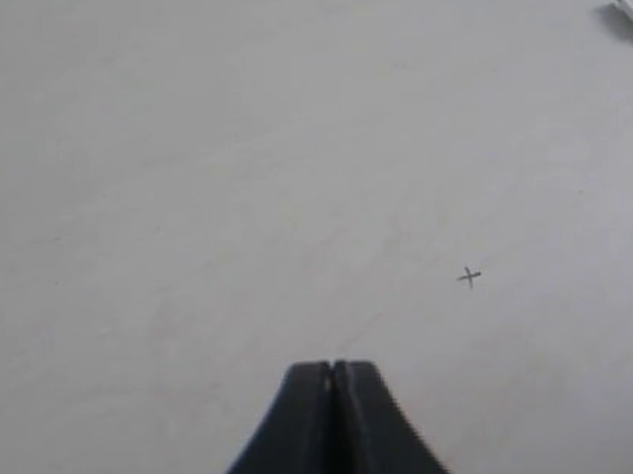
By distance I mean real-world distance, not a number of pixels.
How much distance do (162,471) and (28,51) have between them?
0.203 metres

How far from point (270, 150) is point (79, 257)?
0.298 ft

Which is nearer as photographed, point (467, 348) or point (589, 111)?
point (467, 348)

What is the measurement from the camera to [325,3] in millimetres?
374

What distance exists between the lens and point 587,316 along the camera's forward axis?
295 mm

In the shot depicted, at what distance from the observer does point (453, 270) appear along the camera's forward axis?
0.994ft

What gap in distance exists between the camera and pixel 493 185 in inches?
12.75

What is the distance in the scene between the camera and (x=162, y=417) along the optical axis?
269mm

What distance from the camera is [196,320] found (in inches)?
11.32

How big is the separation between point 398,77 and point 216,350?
155mm

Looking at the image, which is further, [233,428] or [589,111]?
[589,111]

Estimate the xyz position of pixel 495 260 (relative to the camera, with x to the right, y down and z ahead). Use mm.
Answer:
(72, 10, 306)

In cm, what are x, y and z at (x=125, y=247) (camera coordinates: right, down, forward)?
(-7.6, 0.4, 30.1)

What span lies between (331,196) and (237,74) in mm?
78

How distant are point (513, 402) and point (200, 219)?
0.460 ft

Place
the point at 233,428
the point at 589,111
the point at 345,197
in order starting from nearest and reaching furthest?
the point at 233,428
the point at 345,197
the point at 589,111

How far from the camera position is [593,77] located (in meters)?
0.357

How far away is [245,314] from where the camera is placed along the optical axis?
28.9 cm

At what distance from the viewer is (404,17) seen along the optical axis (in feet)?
1.218

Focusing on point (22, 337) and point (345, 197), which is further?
point (345, 197)

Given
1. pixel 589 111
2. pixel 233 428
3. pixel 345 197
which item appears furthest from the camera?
pixel 589 111

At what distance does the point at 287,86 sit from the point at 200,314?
118 millimetres

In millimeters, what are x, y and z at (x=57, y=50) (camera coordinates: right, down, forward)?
(-119, -86, 350)
